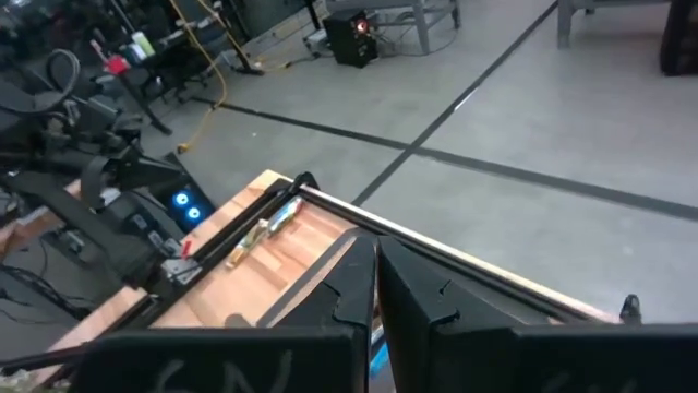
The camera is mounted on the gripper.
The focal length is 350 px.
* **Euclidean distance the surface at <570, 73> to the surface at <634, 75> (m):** 0.35
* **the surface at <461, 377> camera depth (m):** 0.05
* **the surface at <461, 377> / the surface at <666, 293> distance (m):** 1.65
